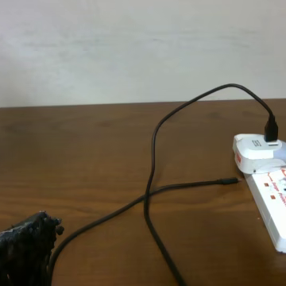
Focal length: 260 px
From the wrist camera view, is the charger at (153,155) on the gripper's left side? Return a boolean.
True
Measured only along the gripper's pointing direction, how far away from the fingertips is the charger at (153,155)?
Still 29.4 cm.
